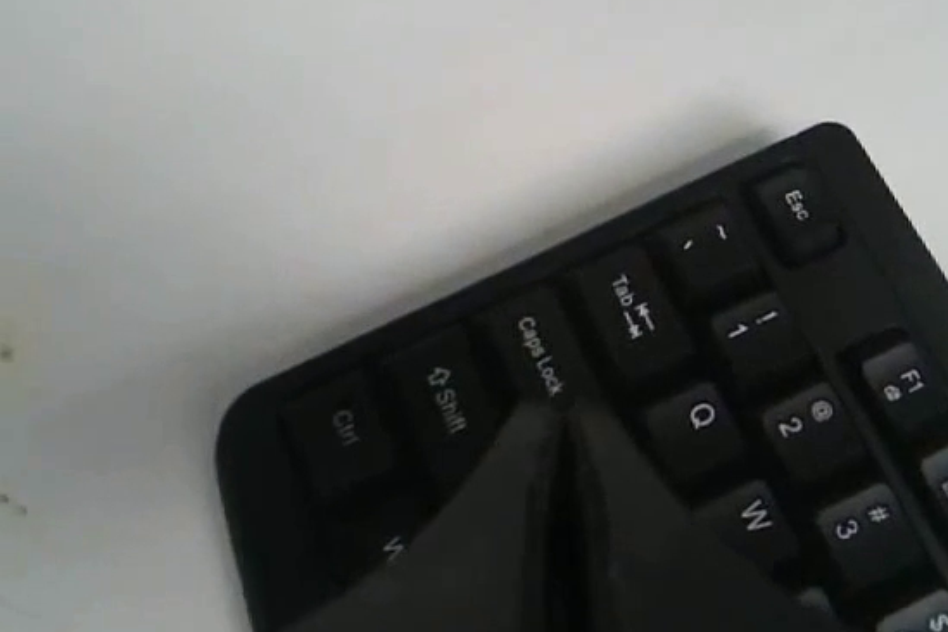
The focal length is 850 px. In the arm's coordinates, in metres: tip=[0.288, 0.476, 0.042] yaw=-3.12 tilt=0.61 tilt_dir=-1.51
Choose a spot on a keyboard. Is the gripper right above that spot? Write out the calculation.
Keyboard: at (765, 320)
Going straight down, the gripper lands at: (561, 501)
Error right in the picture ≈ 0.037 m
Error up in the picture ≈ 0.034 m
Picture right, in the arm's axes = (cos(yaw), sin(yaw)) = (cos(-3.12), sin(-3.12)) = (-1.000, -0.022)
Picture up, in the arm's axes = (-sin(yaw), cos(yaw)) = (0.022, -1.000)
Move = error right × picture right + error up × picture up = 0.037 × (-1.000, -0.022) + 0.034 × (0.022, -1.000) = (-0.036, -0.035) m
Goal = tip + move = (0.288, 0.476) + (-0.036, -0.035) = (0.252, 0.441) m
Length of the move = √((-0.036)² + (-0.035)²) = 0.050 m
Lined up (within 0.02 m)? 0.050 ≥ 0.02, so no
